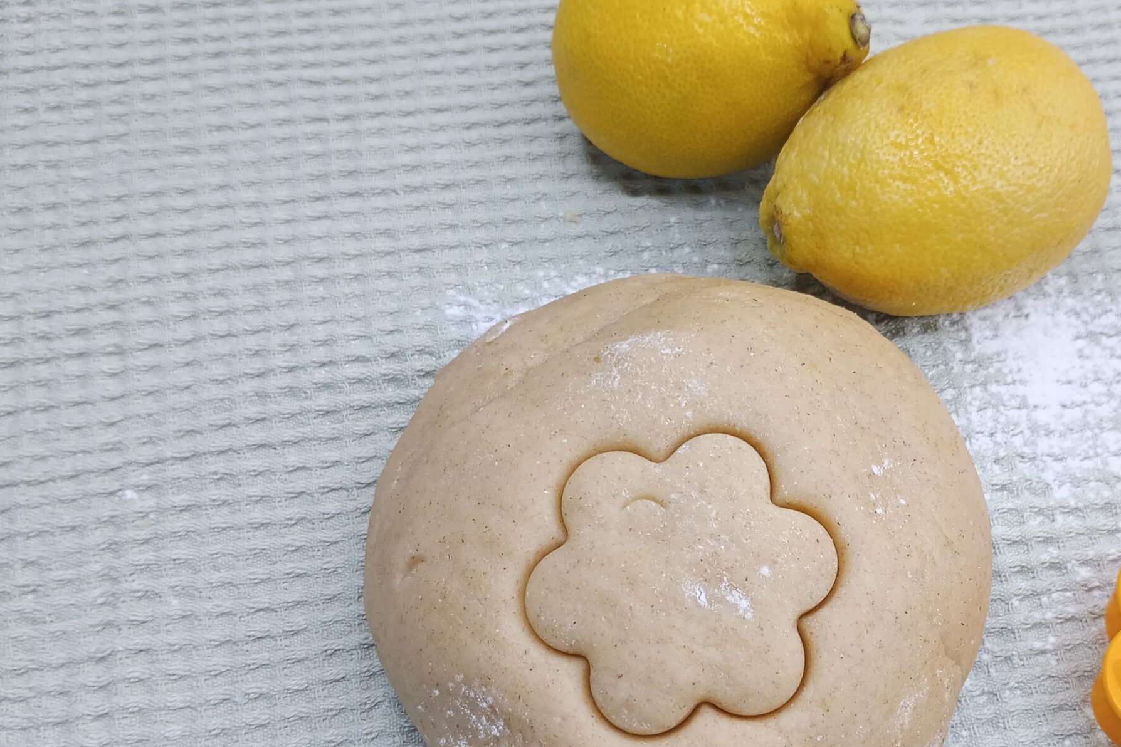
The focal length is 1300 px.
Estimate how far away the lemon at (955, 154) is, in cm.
29.9
